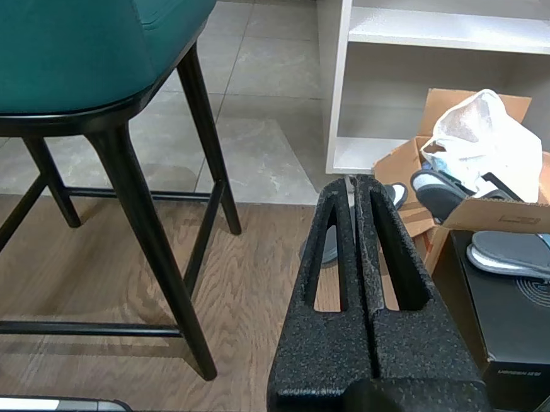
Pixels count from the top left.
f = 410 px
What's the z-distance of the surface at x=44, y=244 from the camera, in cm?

about 101.0 cm

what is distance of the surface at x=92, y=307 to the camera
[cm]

about 88.2 cm

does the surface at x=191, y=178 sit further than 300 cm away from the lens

no

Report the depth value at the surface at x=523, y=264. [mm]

about 575 mm

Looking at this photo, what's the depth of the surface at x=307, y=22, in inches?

about 83.0 in

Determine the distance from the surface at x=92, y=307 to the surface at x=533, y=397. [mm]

about 820 mm

